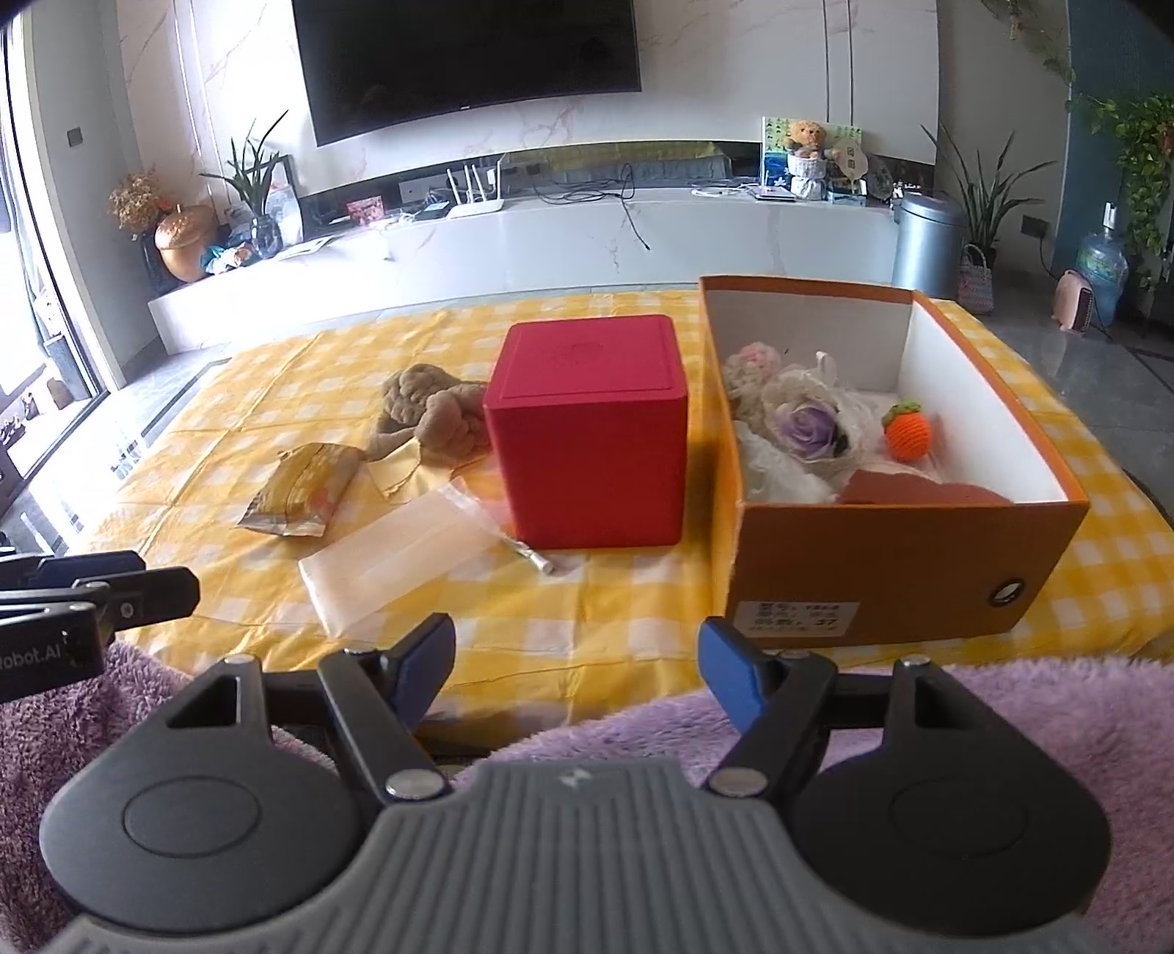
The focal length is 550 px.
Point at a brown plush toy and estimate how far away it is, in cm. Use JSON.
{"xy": [425, 411], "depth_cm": 47.1}
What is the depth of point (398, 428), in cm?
49.5
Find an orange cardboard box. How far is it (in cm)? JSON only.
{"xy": [881, 572], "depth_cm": 25.1}
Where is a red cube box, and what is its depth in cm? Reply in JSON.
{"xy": [593, 432], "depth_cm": 31.7}
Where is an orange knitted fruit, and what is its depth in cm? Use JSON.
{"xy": [908, 432], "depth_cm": 38.5}
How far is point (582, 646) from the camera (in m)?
0.32
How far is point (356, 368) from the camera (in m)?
0.64
